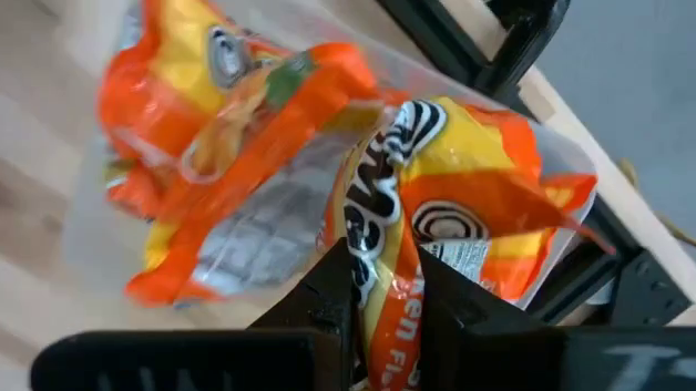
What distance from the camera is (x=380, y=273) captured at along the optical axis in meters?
0.074

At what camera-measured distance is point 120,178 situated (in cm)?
13.3

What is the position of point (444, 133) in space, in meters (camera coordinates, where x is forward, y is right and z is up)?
(0.093, 0.025, 0.016)

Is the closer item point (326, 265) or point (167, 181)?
point (326, 265)

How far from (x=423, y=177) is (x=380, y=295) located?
3.5 centimetres

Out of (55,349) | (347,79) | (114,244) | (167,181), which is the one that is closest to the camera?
(55,349)

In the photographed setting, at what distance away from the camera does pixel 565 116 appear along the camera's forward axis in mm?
225

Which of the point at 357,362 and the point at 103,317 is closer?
the point at 357,362

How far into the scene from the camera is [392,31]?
0.205 metres

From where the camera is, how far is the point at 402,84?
0.207 metres

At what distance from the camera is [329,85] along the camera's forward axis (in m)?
0.099

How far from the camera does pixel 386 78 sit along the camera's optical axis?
0.207 m

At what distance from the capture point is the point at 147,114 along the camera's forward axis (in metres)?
0.119

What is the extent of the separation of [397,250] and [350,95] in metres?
0.048

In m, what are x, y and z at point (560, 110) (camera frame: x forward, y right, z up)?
(0.223, 0.132, 0.053)

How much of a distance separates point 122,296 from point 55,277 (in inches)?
1.71

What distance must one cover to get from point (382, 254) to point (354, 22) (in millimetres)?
170
